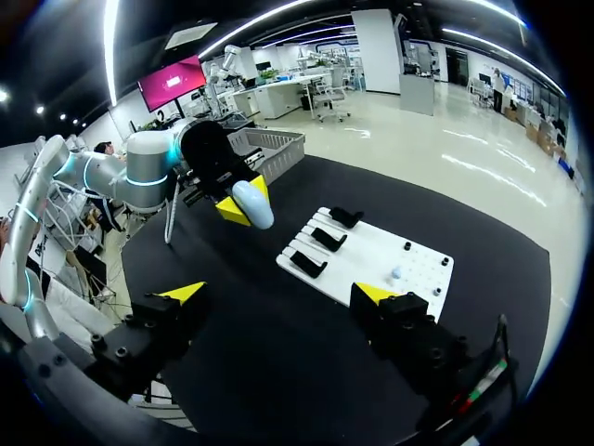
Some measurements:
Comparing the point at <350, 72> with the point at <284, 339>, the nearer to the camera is the point at <284, 339>.
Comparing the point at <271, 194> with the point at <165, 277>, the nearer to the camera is the point at <165, 277>.
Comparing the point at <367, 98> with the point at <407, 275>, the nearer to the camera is the point at <407, 275>.
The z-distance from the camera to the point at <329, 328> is 248 millimeters.
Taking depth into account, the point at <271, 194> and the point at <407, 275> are 368 millimeters apart.
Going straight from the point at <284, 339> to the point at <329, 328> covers 68 millimeters.
